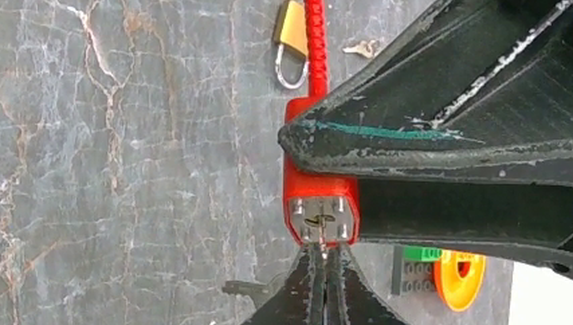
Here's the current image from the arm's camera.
Do you think the point at column 407, row 66 or the point at column 466, row 261 is closer to the camera? Reply in plain English.

The point at column 407, row 66 is nearer the lens.

What depth would a depth sensor at the camera report for the point at column 549, row 108? Give it in inches. Reply in plain English.

It's roughly 5.4 inches from the lens.

Which is at less depth: the point at column 193, row 163 or the point at column 371, row 297? Reply in plain English.

The point at column 371, row 297, it seems.

Tell me the distance from the viewpoint to the point at column 184, row 212. Give it in inches. Reply in plain English.

About 13.5 inches.

